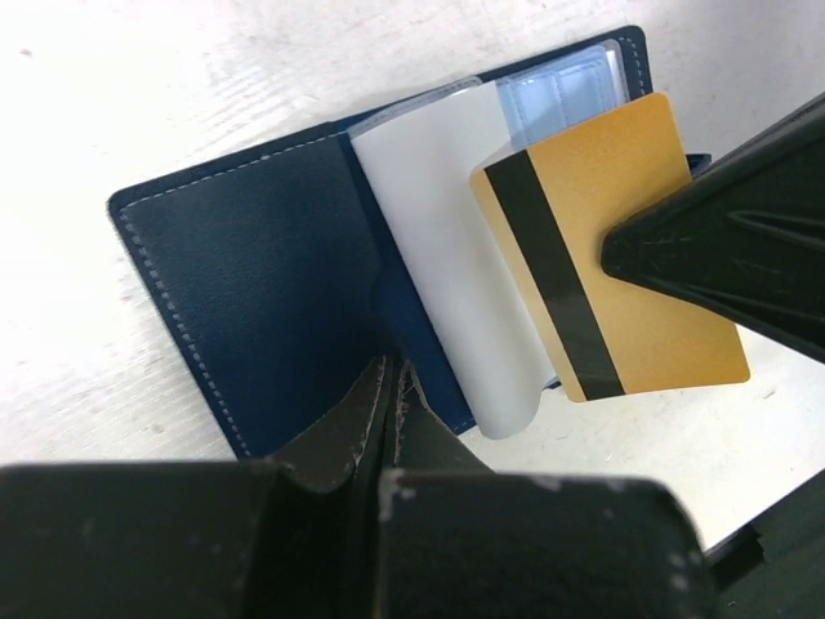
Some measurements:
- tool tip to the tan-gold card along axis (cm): 1.0
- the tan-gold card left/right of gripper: right
